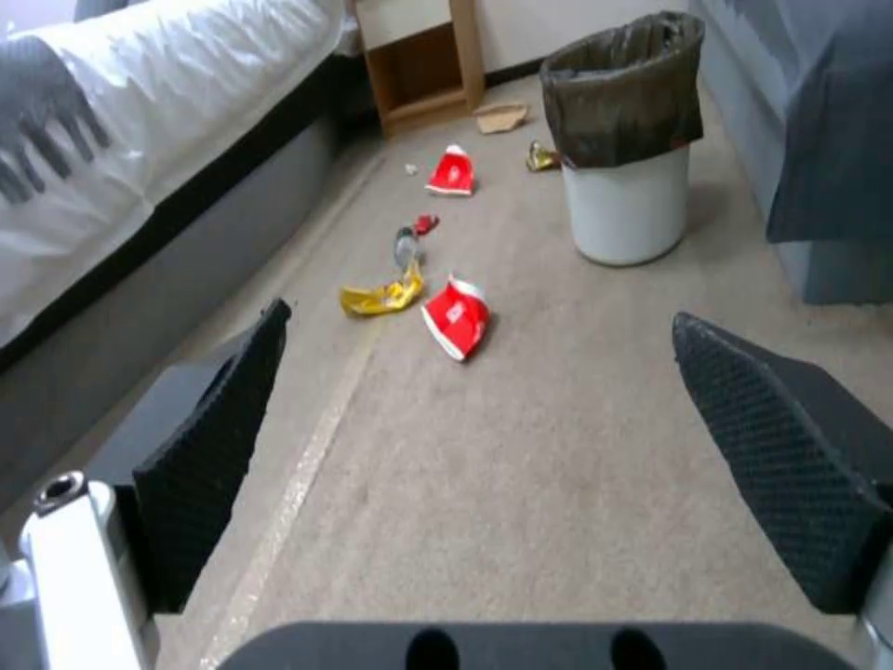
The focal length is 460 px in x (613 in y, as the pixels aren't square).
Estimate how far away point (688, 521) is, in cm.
46.6
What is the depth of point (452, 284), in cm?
80.3
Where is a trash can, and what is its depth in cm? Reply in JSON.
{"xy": [621, 87], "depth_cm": 66.0}
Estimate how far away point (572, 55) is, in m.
0.83
